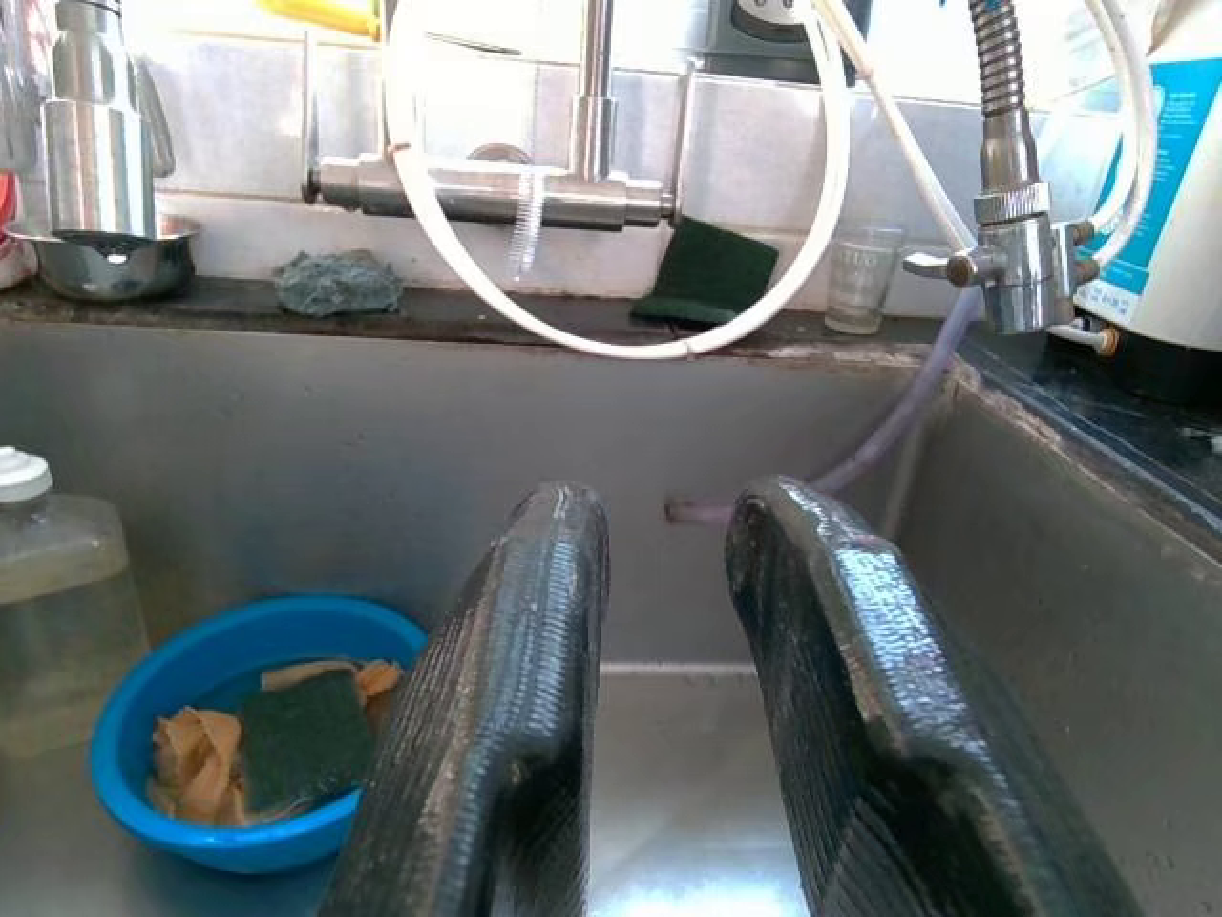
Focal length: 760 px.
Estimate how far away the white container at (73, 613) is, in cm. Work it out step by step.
Real size: about 13.7 cm
Edges: (73, 497), (73, 744)
Apparent size = 744 - 497 = 247 px
Depth = focal length * real size / apparent size = 760 * 13.7 / 247 = 42.2 cm
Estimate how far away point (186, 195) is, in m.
0.41
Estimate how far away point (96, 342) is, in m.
0.38
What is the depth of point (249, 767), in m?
0.38
